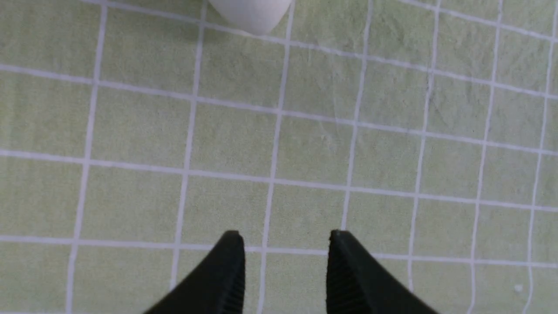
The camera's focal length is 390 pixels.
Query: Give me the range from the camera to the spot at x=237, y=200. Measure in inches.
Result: 8.5 inches
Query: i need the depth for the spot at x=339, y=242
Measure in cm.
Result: 10.4 centimeters
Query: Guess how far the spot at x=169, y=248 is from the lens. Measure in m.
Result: 0.206 meters
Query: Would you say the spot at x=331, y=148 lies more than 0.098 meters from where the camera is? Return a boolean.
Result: True
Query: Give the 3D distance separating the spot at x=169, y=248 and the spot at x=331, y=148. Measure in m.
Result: 0.106 meters
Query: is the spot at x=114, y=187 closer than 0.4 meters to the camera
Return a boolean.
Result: True
